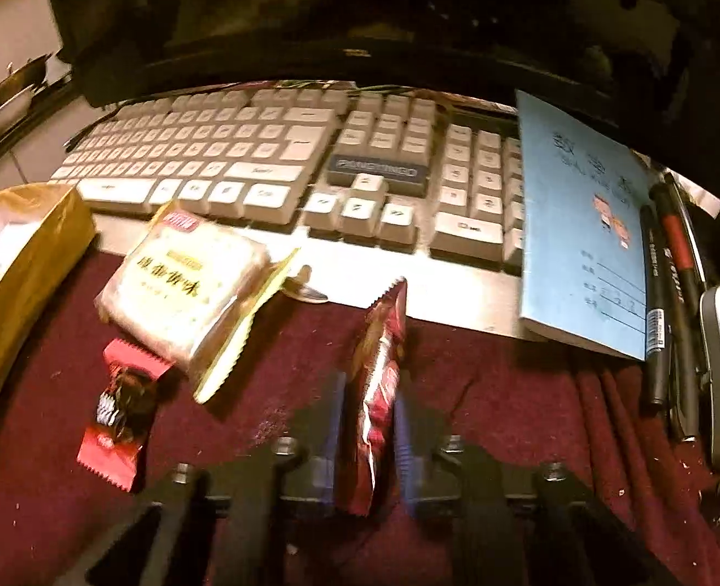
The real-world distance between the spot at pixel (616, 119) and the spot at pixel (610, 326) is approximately 17cm.
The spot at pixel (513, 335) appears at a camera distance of 14cm.
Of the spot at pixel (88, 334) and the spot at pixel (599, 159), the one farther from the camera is the spot at pixel (599, 159).
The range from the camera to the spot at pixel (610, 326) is 12cm.
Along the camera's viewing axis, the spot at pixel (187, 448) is 11cm out.
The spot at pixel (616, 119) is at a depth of 17cm.
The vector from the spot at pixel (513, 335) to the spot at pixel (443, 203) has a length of 7cm.
